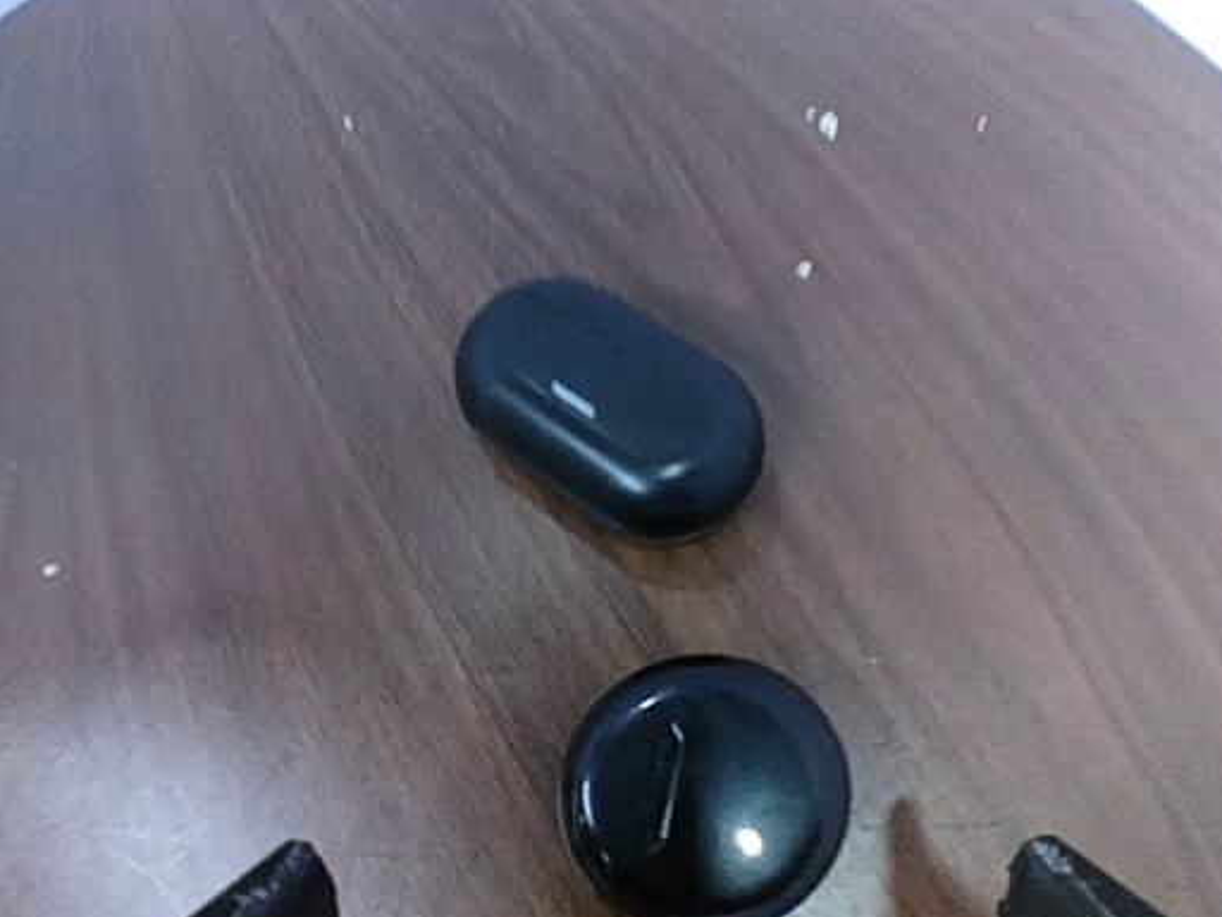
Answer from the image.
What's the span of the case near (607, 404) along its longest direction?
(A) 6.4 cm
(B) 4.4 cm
A
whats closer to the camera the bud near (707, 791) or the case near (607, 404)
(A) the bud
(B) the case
A
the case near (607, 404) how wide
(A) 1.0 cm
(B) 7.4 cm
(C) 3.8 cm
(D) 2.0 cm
C
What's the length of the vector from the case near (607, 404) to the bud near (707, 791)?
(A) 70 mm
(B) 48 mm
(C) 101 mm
A
